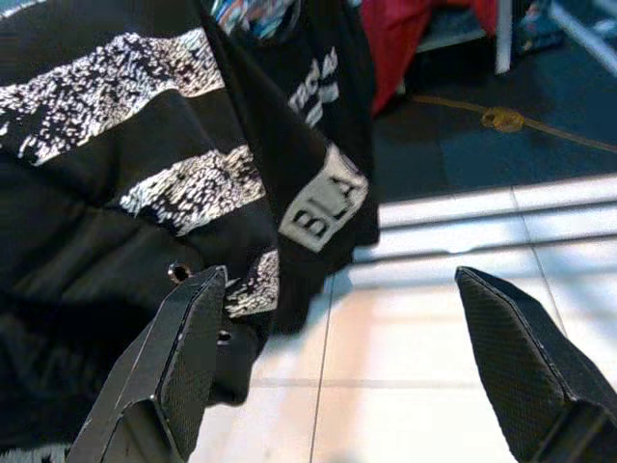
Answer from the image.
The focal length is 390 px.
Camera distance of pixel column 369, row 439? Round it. Roughly 32 inches.
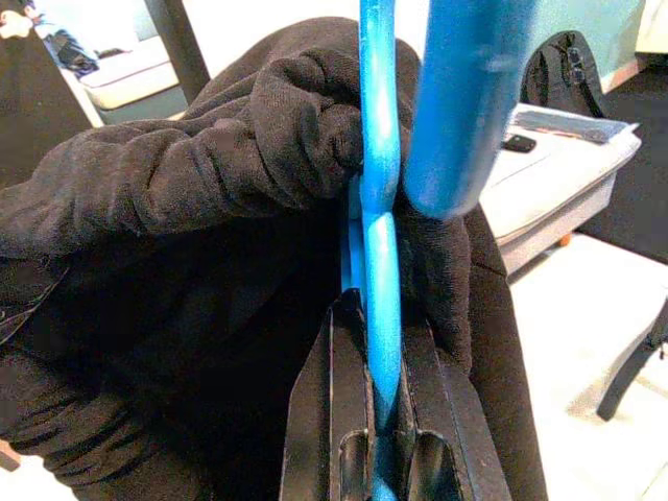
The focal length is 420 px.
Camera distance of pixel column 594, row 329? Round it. Roughly 36 inches.
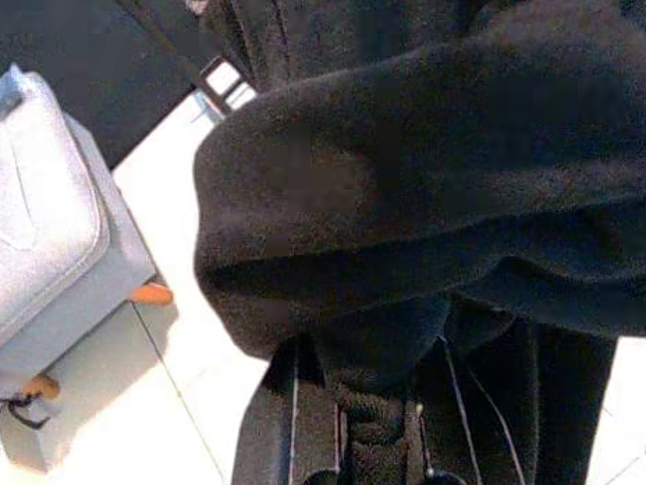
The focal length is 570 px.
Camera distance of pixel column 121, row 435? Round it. Roughly 42 inches.
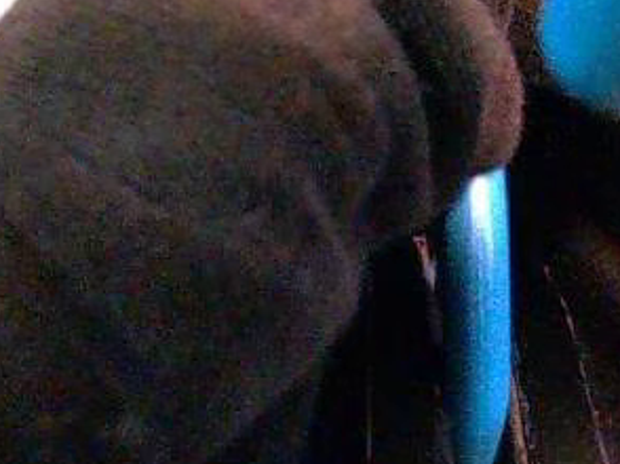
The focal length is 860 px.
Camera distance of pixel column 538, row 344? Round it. Roughly 3 inches.
